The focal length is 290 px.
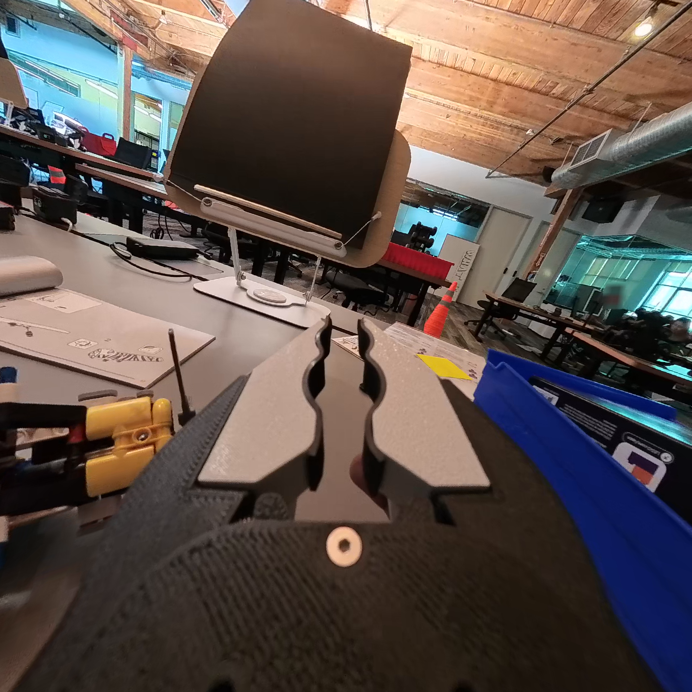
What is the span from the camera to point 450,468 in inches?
2.64

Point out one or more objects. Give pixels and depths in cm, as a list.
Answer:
- blue bin [561, 468]: 17.7 cm
- stand [270, 226]: 41.6 cm
- thin black rod [178, 371]: 23.7 cm

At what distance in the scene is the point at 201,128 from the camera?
1.352ft

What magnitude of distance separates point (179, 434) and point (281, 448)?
0.089 feet

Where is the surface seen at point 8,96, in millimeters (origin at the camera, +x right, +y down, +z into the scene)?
(-2131, -1578, 1833)

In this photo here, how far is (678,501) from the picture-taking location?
158 mm

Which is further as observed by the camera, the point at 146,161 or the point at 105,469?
the point at 146,161

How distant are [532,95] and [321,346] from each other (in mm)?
6175

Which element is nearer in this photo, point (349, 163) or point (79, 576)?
point (79, 576)

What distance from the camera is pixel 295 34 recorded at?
47.8cm

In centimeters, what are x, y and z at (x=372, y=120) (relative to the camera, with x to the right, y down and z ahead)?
(4.3, -35.9, 46.2)

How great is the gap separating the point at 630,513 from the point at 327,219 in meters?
0.43

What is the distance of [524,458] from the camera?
0.07m

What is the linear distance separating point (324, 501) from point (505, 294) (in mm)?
5433

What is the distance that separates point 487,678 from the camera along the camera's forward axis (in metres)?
0.04

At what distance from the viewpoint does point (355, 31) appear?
1.690 feet

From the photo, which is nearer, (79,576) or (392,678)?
(392,678)

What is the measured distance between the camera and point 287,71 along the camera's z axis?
1.489 feet
